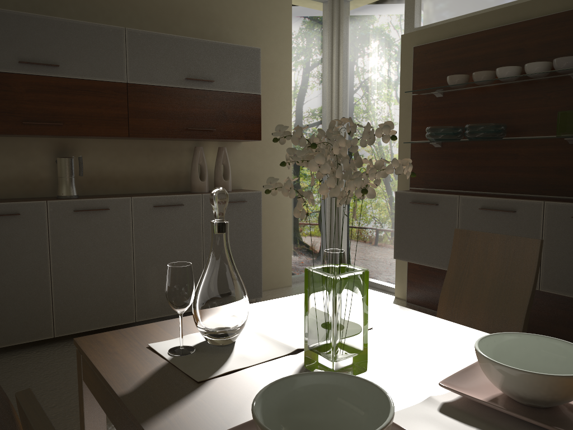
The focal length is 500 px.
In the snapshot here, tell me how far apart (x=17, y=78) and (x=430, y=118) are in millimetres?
3104

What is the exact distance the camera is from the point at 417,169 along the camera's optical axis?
4312 mm

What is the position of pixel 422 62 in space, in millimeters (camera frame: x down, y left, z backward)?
(-1286, -1148, -4199)

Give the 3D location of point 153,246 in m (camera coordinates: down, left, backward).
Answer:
(0.25, 1.03, -3.85)

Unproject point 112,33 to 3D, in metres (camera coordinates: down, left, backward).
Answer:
(-1.29, 1.24, -3.53)

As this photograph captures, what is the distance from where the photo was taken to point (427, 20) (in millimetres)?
4315

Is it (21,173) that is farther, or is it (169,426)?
(21,173)

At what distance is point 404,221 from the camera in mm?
4025

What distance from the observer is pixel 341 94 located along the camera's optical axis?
5.26 metres

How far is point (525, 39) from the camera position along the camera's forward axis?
3.46 m

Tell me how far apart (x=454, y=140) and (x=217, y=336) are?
2.99 m

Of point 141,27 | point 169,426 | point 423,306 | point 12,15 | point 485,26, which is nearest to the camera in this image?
point 169,426

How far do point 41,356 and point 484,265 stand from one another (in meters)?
2.85

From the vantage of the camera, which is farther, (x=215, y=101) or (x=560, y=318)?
(x=215, y=101)

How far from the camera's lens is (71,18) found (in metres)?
3.69

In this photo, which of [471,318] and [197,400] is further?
[471,318]

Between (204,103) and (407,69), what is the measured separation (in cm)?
181

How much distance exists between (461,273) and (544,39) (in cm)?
226

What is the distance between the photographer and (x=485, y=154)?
12.4 ft

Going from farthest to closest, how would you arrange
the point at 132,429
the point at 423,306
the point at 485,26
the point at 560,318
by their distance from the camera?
the point at 423,306 > the point at 485,26 > the point at 560,318 > the point at 132,429

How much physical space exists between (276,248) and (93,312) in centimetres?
189

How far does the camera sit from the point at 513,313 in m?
1.75

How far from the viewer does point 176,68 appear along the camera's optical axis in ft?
12.6
